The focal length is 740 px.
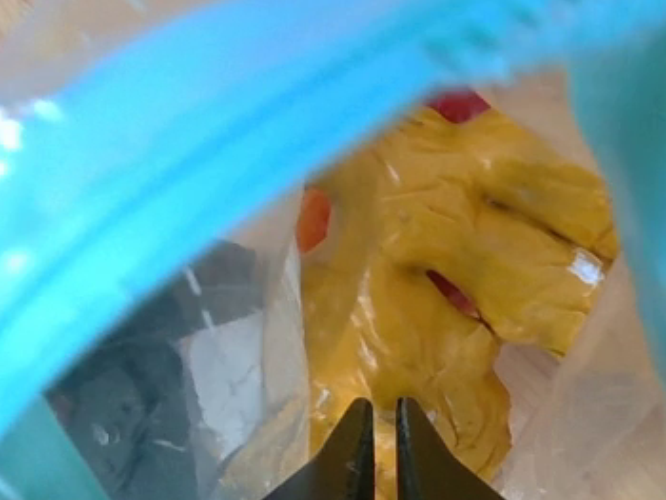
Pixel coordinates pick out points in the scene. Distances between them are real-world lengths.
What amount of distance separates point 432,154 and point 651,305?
63 mm

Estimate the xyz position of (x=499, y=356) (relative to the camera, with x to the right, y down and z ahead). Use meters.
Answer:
(0.045, 0.029, 0.195)

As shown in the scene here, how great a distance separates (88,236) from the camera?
126 mm

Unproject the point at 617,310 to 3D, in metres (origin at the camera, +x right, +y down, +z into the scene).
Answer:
(0.068, 0.014, 0.171)

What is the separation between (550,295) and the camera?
173mm

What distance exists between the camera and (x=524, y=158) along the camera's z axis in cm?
17.5

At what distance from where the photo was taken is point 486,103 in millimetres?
188

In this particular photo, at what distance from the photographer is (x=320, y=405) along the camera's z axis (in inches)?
6.97

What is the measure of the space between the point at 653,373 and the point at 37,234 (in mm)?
136

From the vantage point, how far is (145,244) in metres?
0.128

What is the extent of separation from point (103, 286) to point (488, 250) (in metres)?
0.090

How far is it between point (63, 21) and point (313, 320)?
0.234 metres

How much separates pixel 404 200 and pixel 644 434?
83 millimetres

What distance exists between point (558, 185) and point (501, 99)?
0.028m

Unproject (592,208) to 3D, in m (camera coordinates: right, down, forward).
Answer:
(0.061, -0.010, 0.170)

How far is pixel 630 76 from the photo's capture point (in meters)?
0.161

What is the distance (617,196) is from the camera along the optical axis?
0.167 meters

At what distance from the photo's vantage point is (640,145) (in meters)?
0.162
